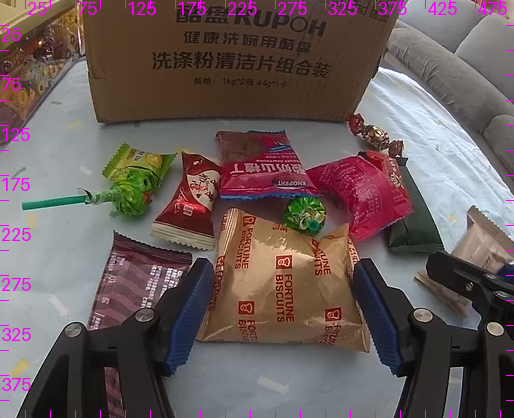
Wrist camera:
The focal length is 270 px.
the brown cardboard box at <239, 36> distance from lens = 0.150 m
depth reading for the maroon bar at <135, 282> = 0.114 m
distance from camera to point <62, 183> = 0.147 m
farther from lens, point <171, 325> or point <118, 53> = point <118, 53>
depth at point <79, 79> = 0.226 m
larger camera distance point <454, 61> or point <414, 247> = point <454, 61>
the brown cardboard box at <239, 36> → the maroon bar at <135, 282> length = 0.160 m
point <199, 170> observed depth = 0.147 m
